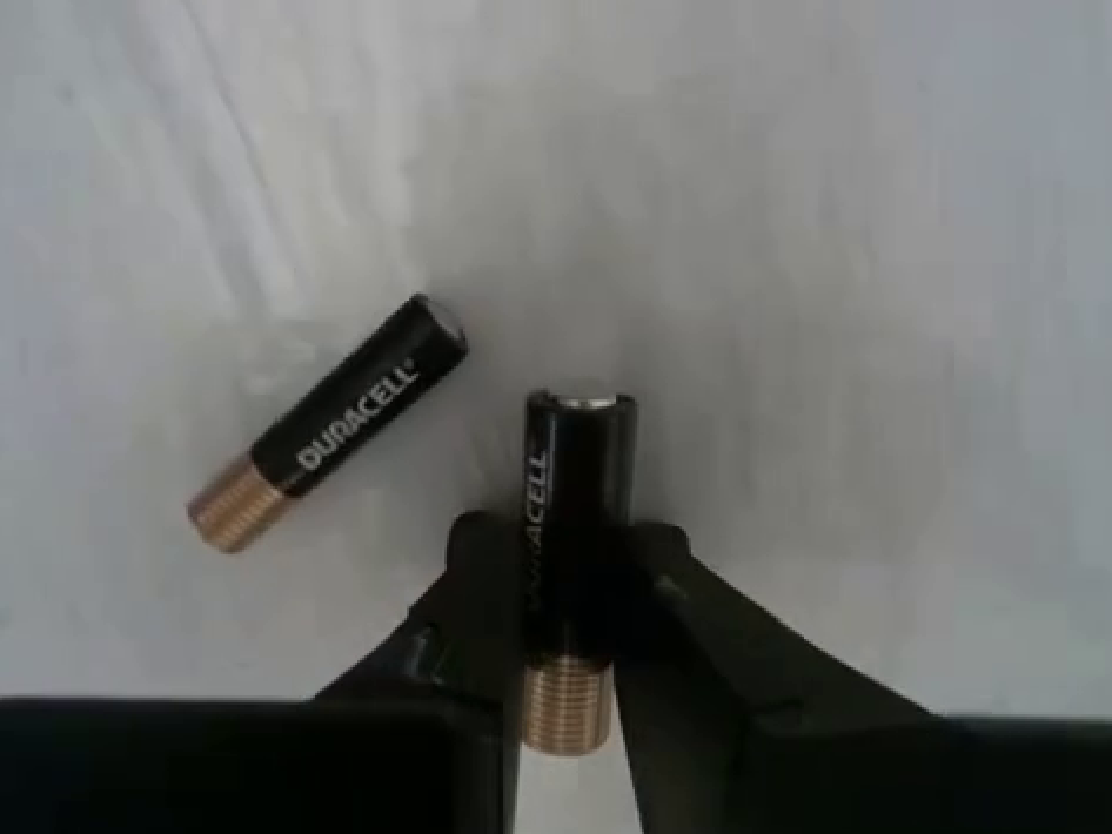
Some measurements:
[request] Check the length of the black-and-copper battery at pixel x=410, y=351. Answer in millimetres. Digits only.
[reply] 46
